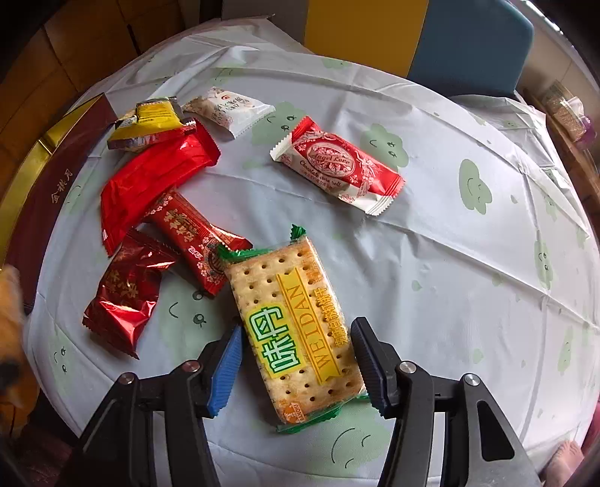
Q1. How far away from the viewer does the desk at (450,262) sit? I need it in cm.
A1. 13.9

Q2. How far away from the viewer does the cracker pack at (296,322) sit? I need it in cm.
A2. 10.5

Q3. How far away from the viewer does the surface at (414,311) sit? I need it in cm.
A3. 12.8

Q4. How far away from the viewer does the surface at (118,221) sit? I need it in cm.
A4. 13.0

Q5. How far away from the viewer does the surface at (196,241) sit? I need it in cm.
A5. 12.2

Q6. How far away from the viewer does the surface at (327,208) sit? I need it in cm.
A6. 14.8

